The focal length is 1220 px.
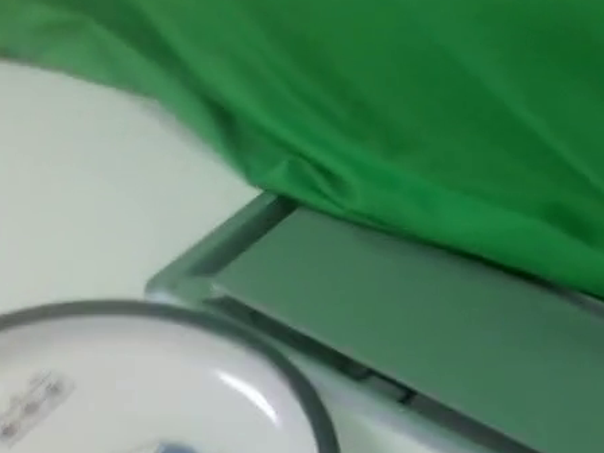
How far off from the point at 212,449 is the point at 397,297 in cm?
10.8

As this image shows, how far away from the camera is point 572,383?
0.473 m

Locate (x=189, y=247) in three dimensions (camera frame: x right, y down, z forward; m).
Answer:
(-0.050, 0.009, 0.556)

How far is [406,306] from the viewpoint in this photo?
51.1 cm

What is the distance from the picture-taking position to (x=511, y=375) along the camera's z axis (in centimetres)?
47.9

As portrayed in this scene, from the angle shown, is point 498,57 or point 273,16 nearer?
point 498,57

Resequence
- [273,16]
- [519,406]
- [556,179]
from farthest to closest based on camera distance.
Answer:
1. [273,16]
2. [556,179]
3. [519,406]

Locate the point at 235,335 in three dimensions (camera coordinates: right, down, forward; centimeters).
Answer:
(-2.5, 4.2, 47.6)

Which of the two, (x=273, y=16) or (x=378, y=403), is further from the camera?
(x=273, y=16)

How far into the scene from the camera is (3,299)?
0.538m

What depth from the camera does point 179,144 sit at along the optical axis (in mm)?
618

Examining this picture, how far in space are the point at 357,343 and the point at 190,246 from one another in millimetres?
101

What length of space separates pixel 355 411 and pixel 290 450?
4.2cm

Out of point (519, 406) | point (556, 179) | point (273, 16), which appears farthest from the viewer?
point (273, 16)

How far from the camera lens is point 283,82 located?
58.9cm

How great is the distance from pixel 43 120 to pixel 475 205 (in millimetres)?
233

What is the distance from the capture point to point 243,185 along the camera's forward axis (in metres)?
0.590

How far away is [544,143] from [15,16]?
1.012ft

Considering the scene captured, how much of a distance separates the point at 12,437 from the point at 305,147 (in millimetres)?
191

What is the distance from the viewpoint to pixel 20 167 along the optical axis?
608 mm

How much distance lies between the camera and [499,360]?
484mm

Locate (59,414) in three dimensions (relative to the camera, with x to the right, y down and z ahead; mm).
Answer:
(-90, 71, 474)
